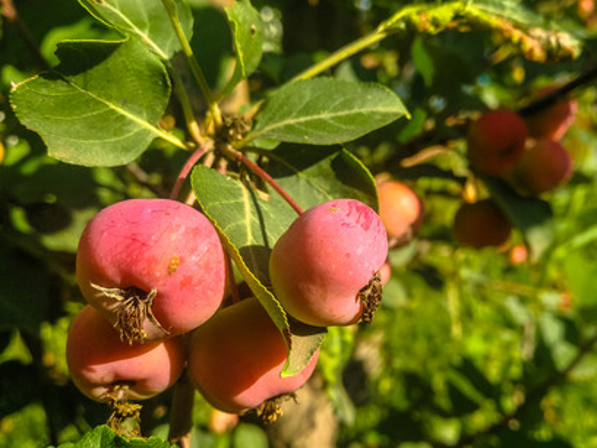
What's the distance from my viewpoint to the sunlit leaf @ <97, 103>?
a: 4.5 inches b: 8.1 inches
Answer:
b
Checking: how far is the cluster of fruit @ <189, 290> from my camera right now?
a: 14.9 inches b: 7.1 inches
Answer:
b
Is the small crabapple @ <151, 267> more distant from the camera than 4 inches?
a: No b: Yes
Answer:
b
